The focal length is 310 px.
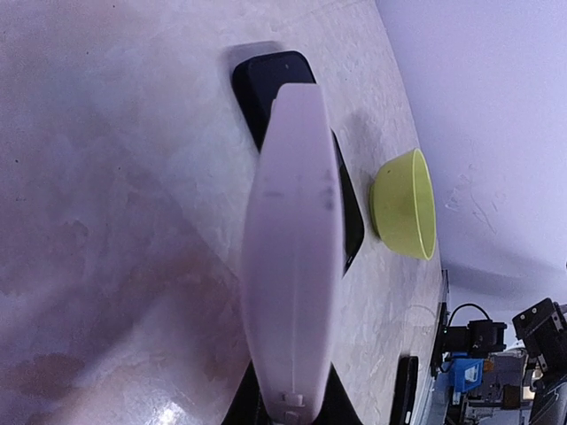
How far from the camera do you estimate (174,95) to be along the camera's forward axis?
0.124m

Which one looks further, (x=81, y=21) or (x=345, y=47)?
(x=345, y=47)

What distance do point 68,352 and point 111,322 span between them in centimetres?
1.9

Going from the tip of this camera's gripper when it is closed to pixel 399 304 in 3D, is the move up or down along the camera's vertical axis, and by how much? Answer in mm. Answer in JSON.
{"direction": "down", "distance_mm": 63}

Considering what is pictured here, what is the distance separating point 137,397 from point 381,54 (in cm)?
52.6

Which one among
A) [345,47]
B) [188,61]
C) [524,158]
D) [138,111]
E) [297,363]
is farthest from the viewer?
[524,158]

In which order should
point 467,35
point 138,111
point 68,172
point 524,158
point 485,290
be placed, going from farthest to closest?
point 485,290 → point 524,158 → point 467,35 → point 138,111 → point 68,172

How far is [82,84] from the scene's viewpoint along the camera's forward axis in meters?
0.089

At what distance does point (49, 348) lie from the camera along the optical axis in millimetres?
72

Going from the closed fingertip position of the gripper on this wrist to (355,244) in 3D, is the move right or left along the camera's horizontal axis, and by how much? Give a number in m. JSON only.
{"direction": "right", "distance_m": 0.052}

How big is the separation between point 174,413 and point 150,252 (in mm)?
67

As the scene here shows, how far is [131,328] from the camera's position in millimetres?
98

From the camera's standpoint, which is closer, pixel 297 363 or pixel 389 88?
pixel 297 363

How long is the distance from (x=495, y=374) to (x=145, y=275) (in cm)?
449.9

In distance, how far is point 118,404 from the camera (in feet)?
0.285

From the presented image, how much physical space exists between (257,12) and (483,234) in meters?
0.756

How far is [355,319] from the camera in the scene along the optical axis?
251 mm

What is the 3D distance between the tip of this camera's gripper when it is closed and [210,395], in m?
0.054

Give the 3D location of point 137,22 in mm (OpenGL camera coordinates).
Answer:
(-63, 82, -107)

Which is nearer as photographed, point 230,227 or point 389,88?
point 230,227

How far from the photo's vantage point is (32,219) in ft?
0.242

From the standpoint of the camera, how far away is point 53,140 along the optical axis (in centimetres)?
8.1

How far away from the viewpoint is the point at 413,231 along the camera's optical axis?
25.5cm

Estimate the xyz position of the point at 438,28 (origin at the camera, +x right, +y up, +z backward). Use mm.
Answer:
(329, 392, -530)

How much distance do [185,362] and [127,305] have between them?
0.036 m

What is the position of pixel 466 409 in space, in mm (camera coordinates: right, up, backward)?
(2064, -2230, -2640)

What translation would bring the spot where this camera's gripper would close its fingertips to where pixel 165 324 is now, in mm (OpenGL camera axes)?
(-47, 8, -16)
